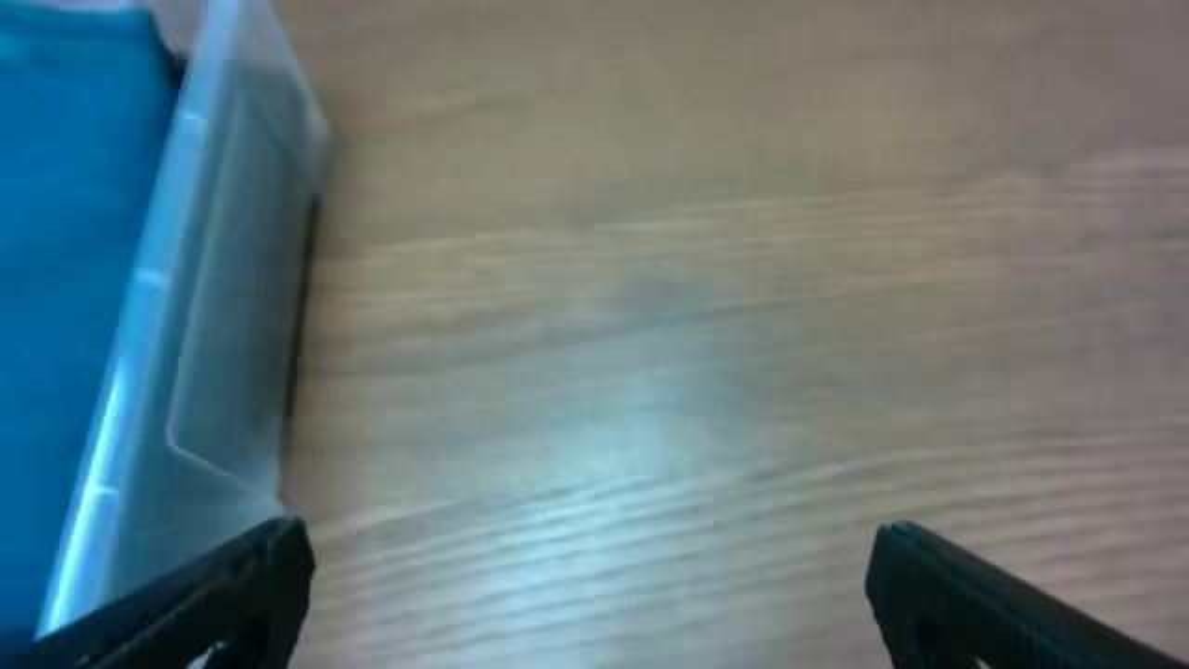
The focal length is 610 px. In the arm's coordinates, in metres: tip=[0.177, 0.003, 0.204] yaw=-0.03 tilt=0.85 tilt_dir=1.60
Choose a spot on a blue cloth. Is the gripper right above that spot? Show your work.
Blue cloth: pixel (88, 91)
Going straight down, the gripper lands at: (618, 587)
Offset right in the picture ≈ -0.258 m
Offset up in the picture ≈ 0.219 m
Picture right, in the arm's axes = (cos(yaw), sin(yaw)) = (cos(-0.03), sin(-0.03)) = (1.000, -0.030)
Picture up, in the arm's axes = (-sin(yaw), cos(yaw)) = (0.030, 1.000)
Move = offset right * picture right + offset up * picture up = -0.258 * (1.000, -0.030) + 0.219 * (0.030, 1.000) = (-0.251, 0.227) m
New position = tip + move = (0.177, 0.003) + (-0.251, 0.227) = (-0.074, 0.230) m
Length of the move = sqrt((-0.251)^2 + 0.227^2) = 0.338 m
Lined up (within 0.02 m)? 0.338 >= 0.02, so no
